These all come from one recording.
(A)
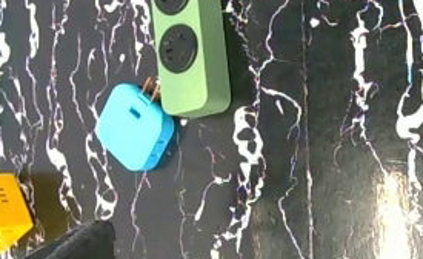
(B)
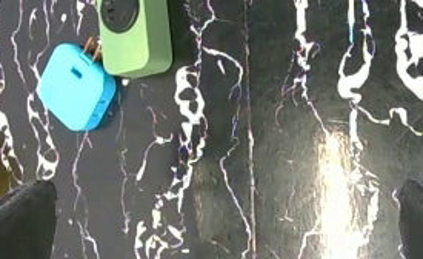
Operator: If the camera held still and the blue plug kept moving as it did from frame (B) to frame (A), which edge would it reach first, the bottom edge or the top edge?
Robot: the bottom edge
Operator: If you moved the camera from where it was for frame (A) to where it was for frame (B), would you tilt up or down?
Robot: down
